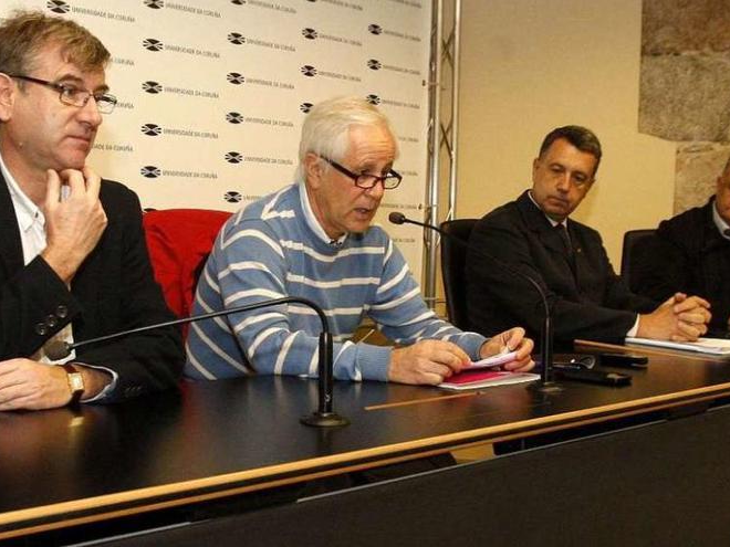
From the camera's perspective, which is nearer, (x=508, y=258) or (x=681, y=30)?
(x=508, y=258)

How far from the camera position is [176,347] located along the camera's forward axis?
186cm

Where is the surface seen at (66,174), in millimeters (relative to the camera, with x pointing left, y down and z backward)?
(619, -207, -1856)

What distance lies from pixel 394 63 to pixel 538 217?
1.38m

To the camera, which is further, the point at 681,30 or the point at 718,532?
the point at 681,30

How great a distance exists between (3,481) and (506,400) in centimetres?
96

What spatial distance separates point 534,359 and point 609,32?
119 inches

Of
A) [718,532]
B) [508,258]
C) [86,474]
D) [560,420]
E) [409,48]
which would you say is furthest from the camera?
[409,48]

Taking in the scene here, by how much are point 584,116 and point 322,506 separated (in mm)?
3898

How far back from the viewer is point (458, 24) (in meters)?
4.17

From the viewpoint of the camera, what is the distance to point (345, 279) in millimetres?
2238

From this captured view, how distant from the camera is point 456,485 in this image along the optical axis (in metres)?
1.44

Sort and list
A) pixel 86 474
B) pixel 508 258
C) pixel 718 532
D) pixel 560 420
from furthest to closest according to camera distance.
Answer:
pixel 508 258 > pixel 718 532 > pixel 560 420 > pixel 86 474

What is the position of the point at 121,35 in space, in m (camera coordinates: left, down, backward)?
(0.87, -0.85, -3.19)

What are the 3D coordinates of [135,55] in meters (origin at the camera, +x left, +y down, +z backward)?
(0.83, -0.79, -3.24)

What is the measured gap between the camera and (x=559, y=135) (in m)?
3.14

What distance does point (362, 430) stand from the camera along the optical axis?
144 cm

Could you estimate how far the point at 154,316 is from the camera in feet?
6.41

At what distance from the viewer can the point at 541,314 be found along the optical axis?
2.76 meters

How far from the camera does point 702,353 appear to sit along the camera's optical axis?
97.6 inches

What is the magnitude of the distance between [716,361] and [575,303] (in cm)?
56

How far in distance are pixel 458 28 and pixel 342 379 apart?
8.93 ft

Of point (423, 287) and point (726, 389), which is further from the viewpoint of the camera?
point (423, 287)
